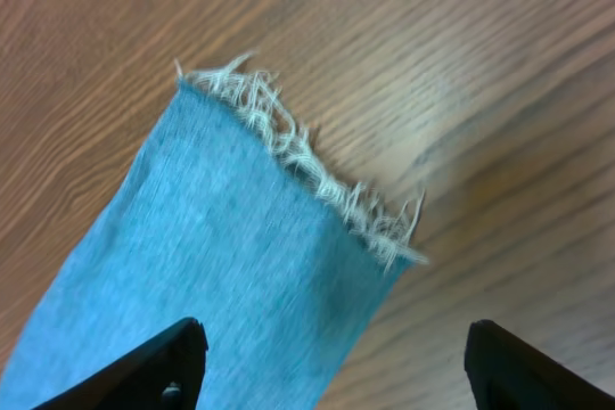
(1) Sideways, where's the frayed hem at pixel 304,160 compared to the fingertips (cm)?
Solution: Just about 1.5 cm left.
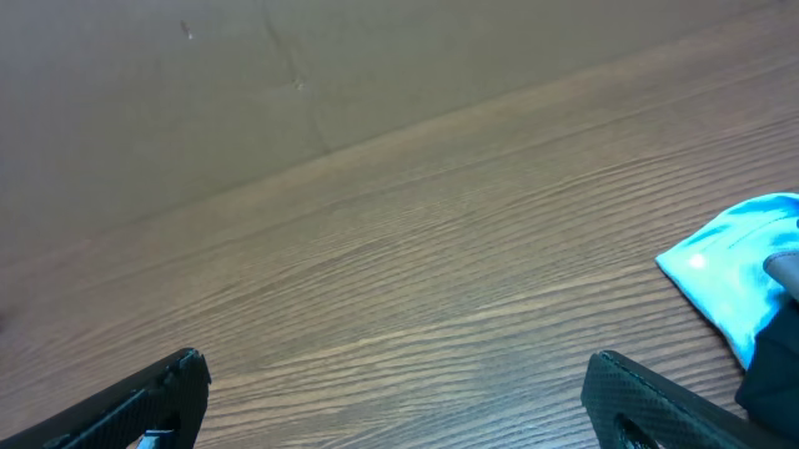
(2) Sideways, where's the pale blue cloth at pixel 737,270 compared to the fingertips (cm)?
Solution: Just about 20.8 cm right.
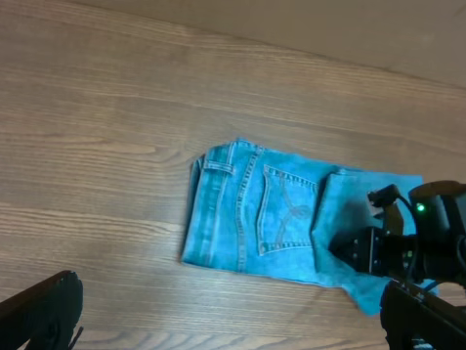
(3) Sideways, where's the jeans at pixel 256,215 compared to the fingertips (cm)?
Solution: Just about 3.7 cm right.
